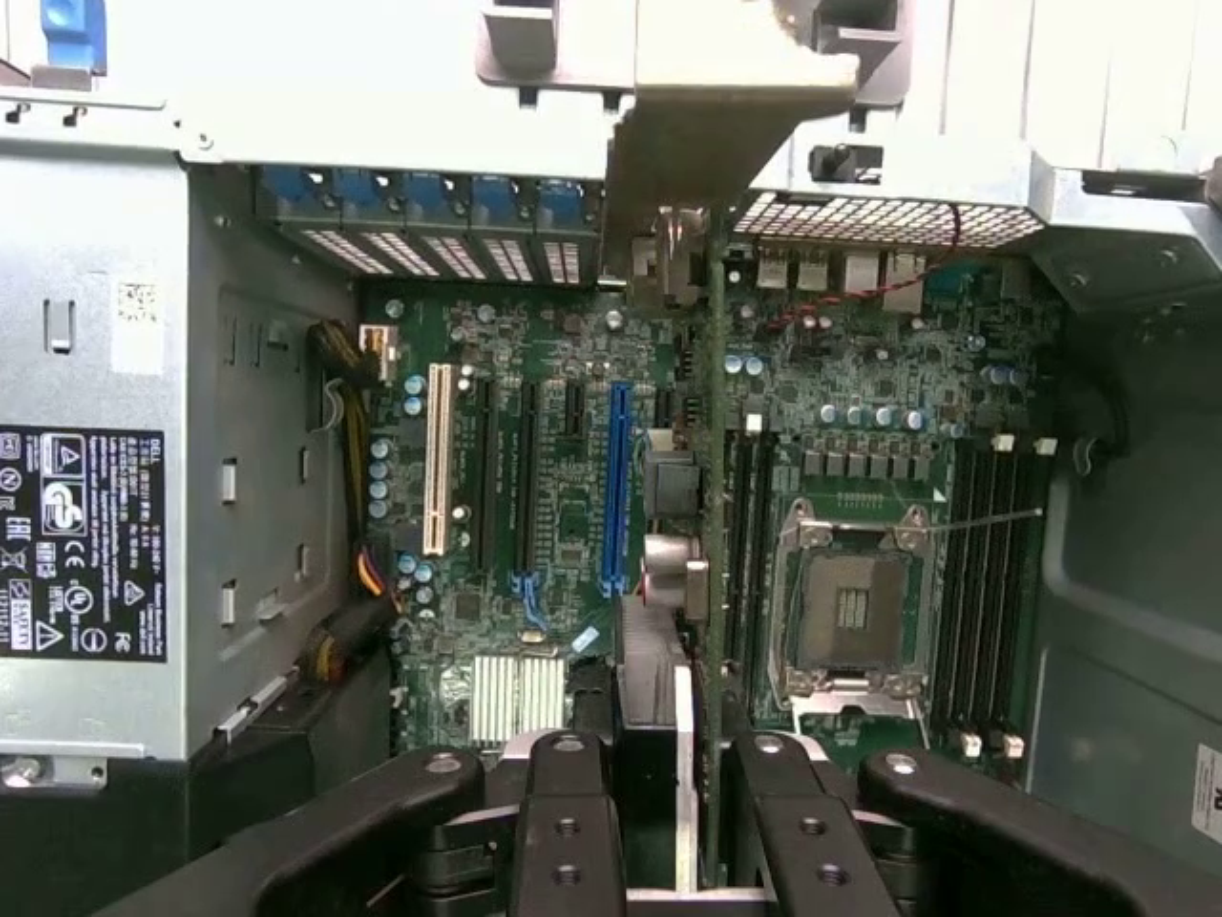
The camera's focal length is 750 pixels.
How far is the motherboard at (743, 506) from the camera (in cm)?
31.8
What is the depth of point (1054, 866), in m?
0.082
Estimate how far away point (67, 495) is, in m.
0.202
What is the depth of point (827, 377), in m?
0.352
